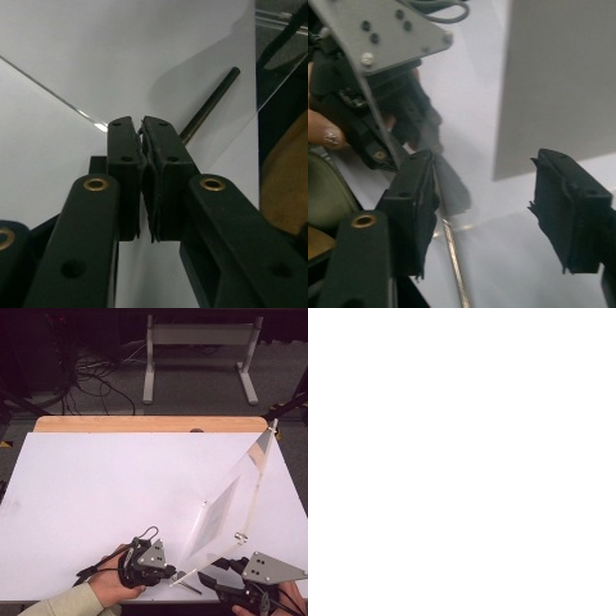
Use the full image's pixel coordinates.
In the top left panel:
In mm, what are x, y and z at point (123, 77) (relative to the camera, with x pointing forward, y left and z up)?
(143, 16, 39)

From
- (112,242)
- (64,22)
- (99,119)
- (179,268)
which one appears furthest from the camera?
(64,22)

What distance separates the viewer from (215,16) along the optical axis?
0.17 metres

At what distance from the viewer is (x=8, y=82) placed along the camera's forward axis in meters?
0.13

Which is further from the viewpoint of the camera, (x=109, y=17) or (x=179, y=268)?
(x=109, y=17)

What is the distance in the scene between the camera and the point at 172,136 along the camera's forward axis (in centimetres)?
9.9

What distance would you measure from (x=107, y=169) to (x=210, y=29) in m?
0.12

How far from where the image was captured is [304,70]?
25.5cm

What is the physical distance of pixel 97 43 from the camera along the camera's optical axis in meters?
0.15

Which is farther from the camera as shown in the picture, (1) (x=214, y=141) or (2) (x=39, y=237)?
(1) (x=214, y=141)

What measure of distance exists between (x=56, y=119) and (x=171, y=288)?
86 millimetres

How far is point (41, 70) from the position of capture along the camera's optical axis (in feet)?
0.45

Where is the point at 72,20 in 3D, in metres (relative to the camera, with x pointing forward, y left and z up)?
(0.155, 0.046, 0.076)

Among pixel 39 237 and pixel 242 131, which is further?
pixel 242 131

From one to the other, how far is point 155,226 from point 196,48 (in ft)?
0.36

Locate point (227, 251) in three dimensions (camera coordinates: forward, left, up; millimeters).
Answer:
(57, -14, -19)

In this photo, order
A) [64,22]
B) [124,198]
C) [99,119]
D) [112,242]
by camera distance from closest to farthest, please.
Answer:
[112,242] < [124,198] < [99,119] < [64,22]

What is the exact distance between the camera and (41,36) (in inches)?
5.79

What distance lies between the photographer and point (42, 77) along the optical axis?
0.445ft

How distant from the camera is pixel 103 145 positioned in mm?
125

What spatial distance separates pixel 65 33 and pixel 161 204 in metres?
0.12

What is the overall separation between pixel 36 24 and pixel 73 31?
2.2 cm
